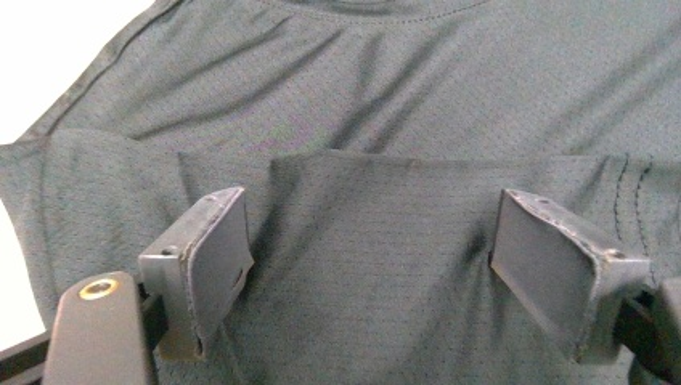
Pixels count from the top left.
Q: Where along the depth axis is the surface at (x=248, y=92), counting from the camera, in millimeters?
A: About 132 millimeters
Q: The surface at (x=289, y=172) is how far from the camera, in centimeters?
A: About 11.9 centimeters
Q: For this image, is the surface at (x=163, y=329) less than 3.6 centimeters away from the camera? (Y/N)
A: N
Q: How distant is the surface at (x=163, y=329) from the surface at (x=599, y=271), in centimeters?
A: About 8.1 centimeters
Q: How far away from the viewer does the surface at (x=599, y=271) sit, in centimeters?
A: About 6.1 centimeters
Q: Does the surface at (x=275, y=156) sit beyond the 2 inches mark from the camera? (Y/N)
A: Y
